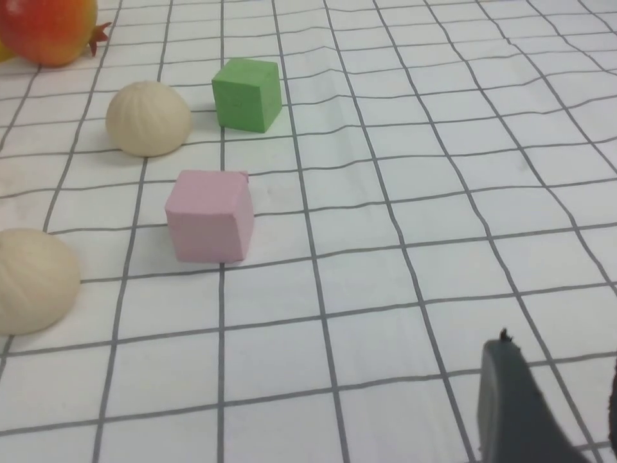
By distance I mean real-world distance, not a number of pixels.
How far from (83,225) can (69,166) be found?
6.1cm

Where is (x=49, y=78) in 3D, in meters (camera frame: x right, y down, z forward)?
(-0.199, -0.118, 0.466)

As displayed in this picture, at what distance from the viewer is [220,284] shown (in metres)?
0.297

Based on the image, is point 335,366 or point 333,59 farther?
point 333,59

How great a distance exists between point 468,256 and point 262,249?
0.109 metres

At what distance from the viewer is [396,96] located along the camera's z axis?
423 mm

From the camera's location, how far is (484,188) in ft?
1.117

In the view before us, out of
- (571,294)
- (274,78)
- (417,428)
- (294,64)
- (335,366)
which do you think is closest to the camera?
(417,428)

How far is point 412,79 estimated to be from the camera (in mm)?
440

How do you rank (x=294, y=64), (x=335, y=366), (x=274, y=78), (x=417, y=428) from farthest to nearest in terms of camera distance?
1. (x=294, y=64)
2. (x=274, y=78)
3. (x=335, y=366)
4. (x=417, y=428)

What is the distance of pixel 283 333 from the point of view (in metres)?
0.272

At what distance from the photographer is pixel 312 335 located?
0.883ft

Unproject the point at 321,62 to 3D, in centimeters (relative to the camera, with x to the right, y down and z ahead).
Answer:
(1.1, -13.5, 46.7)

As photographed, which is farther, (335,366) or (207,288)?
(207,288)

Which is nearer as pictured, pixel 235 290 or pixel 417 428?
pixel 417 428

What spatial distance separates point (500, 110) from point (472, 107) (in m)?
0.020

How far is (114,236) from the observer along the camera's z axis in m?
0.327

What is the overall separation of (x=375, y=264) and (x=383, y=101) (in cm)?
16.2

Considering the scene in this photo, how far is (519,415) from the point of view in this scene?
0.281ft

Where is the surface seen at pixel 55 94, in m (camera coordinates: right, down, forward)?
(-0.187, -0.101, 0.447)

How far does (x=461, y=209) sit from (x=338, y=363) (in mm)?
124

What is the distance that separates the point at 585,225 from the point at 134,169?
0.269 metres

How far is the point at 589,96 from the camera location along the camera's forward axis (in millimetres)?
409
